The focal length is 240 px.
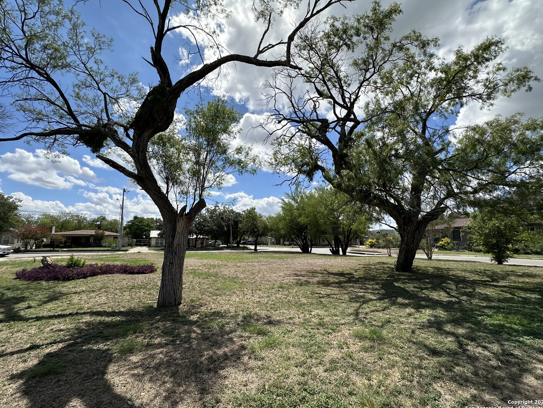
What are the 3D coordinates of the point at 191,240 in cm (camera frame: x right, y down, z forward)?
(-1729, 779, 5247)

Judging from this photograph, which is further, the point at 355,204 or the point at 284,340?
the point at 355,204

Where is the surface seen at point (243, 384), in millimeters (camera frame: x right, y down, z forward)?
(-310, 2022, 2715)

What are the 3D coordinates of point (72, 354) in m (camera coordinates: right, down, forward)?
(-2.82, 2.13, 3.45)

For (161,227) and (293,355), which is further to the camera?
(161,227)

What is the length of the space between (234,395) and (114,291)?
680cm

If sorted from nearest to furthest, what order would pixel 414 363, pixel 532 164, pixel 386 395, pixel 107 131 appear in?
pixel 386 395
pixel 414 363
pixel 107 131
pixel 532 164

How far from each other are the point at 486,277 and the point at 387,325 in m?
9.02

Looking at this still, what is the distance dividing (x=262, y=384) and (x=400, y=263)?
1129cm

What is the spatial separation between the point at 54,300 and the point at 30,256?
76.0 ft

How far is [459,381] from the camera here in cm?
270

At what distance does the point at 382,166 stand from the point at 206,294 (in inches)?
268

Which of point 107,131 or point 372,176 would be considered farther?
point 372,176

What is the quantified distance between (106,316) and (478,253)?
4069 centimetres

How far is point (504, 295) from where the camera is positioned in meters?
6.87

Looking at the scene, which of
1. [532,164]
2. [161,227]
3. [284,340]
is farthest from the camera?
[161,227]

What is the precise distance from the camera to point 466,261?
713 inches

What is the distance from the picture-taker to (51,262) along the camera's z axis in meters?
11.2

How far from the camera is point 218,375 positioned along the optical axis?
2905 millimetres

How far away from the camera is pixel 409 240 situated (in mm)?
11466

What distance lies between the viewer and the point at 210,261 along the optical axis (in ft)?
55.0

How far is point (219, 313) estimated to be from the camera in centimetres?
541

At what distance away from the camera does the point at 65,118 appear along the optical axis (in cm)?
667
